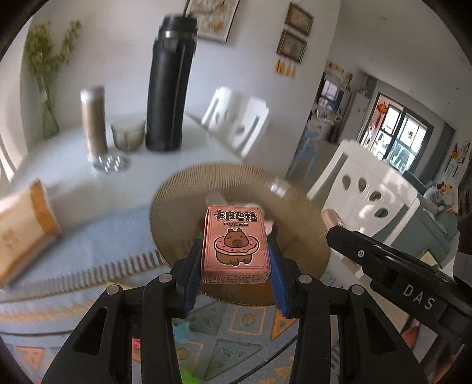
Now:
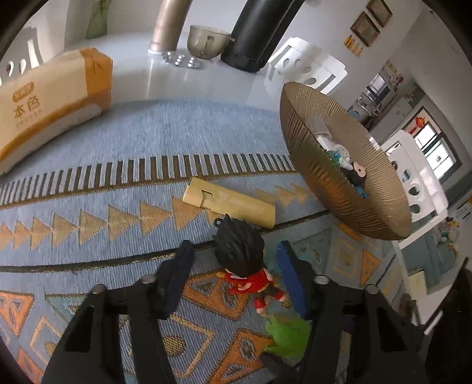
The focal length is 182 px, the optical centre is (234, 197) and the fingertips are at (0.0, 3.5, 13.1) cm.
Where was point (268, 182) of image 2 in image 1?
[161, 273]
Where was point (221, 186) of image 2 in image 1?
[123, 285]
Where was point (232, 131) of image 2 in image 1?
[139, 235]
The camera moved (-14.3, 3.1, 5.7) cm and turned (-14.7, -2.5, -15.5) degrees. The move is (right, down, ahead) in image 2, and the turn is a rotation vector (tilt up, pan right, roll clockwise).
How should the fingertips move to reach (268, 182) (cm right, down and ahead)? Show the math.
Same point in image 1: (161, 273)
Lens distortion: too large to triangulate
Depth by eye ≈ 18.9 cm
Right of the camera = (x - centre x) · depth / focal length = (268 - 234) · 18.9 / 182 = 3.5 cm
Down from the camera = (y - centre y) · depth / focal length = (182 - 197) · 18.9 / 182 = -1.6 cm
From the fingertips = (right, down, depth) - fingertips = (3.5, -1.6, 18.9) - (0.0, 3.5, 13.1) = (3.5, -5.1, 5.8) cm
Is that point where the fingertips would close? no
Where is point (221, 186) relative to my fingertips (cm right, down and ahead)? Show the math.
Same point in image 1: (123, 285)
Lens distortion: too large to triangulate
Depth by eye ≈ 15.1 cm
Right of the camera = (x - centre x) · depth / focal length = (221 - 234) · 15.1 / 182 = -1.1 cm
Down from the camera = (y - centre y) · depth / focal length = (186 - 197) · 15.1 / 182 = -0.9 cm
From the fingertips = (right, down, depth) - fingertips = (-1.1, -0.9, 15.1) - (0.0, 3.5, 13.1) = (-1.1, -4.4, 2.0) cm
Is that point where the fingertips would close? no
